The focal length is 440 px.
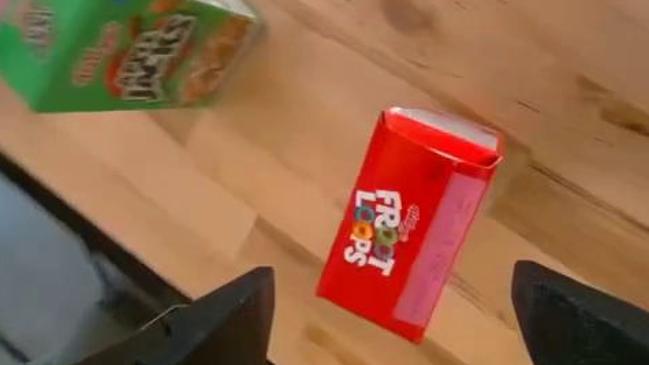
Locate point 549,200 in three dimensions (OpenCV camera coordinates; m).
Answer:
(0.125, 0.010, 0.238)

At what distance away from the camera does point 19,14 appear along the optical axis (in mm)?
186

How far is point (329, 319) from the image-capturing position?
302 millimetres

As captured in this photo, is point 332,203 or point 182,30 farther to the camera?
point 332,203

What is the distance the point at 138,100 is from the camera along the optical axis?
0.247m

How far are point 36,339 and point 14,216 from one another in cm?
11.7

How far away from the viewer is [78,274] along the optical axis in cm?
37.9

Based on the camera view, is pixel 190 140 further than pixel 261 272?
Yes

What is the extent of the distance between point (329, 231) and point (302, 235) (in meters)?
0.020

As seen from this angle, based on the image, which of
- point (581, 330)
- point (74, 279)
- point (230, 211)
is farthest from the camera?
point (74, 279)

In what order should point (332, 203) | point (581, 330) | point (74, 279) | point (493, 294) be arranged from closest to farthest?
point (581, 330) < point (493, 294) < point (332, 203) < point (74, 279)

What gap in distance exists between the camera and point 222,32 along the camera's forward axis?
0.252 metres

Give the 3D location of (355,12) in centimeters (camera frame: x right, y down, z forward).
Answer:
(1.8, -9.7, 25.9)

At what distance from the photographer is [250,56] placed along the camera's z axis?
0.288 metres

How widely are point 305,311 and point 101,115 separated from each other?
0.208 meters

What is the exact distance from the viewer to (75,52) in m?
0.191

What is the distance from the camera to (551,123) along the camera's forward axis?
0.231 metres

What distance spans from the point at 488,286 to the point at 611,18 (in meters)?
0.156

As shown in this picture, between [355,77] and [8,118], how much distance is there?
0.297 m

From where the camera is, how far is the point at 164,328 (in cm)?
7.0

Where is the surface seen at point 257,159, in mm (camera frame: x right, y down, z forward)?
(-44, -15, 300)

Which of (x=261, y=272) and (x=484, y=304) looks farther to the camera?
(x=484, y=304)

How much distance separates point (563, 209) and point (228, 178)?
0.693 feet
